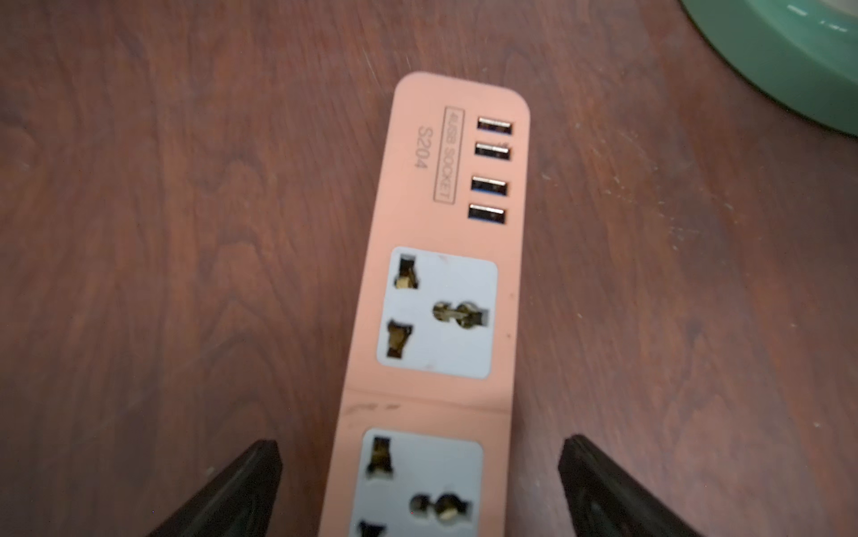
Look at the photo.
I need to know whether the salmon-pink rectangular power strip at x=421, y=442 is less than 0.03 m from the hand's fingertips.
yes
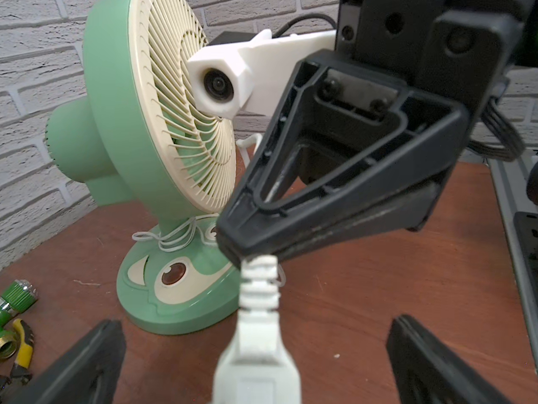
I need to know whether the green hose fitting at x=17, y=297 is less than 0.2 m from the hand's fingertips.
no
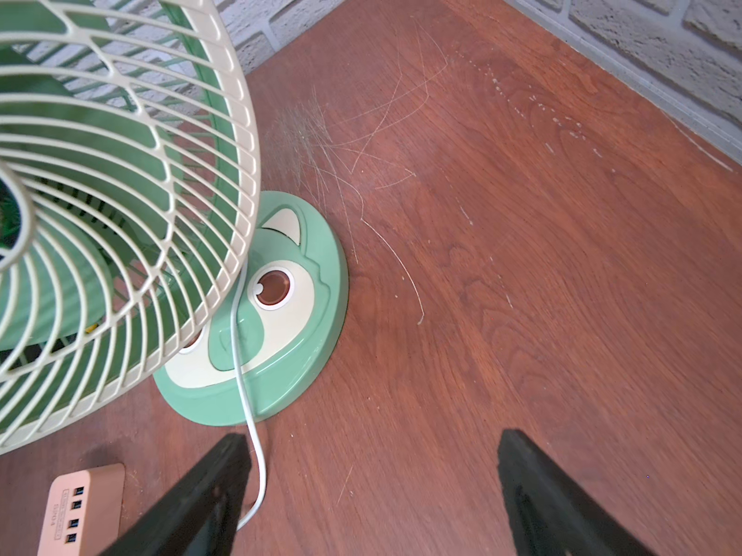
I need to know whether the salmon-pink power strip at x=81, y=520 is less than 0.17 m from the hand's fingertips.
no
